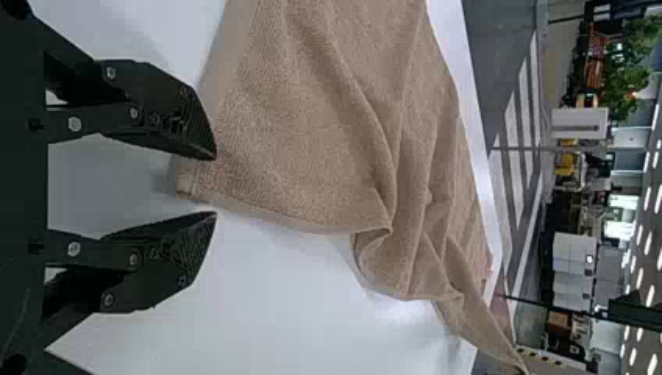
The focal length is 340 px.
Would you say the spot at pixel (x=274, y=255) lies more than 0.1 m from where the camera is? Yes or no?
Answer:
Yes
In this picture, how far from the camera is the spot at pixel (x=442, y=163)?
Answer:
0.456 m
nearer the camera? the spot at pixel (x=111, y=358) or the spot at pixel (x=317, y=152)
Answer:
The spot at pixel (x=111, y=358)
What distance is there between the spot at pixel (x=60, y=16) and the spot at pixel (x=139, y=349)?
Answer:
0.172 m
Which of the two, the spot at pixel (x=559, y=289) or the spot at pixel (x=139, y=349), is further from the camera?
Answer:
The spot at pixel (x=559, y=289)
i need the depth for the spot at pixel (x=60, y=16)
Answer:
0.151 m
